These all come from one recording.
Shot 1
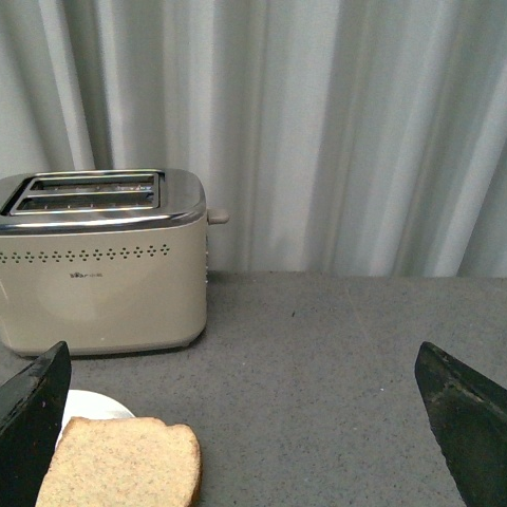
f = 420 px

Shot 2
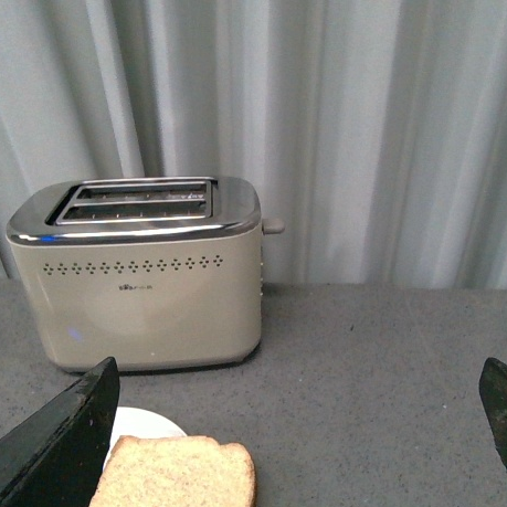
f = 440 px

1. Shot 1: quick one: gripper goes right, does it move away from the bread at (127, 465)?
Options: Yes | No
Yes
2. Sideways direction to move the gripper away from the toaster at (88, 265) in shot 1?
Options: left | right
right
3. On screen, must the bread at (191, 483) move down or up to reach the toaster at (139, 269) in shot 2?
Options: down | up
up
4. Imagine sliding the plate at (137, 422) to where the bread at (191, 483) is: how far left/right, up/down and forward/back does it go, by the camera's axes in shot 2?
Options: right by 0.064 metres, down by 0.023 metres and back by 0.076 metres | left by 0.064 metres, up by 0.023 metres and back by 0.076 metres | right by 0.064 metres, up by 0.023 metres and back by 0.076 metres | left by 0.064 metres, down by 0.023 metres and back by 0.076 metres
right by 0.064 metres, down by 0.023 metres and back by 0.076 metres
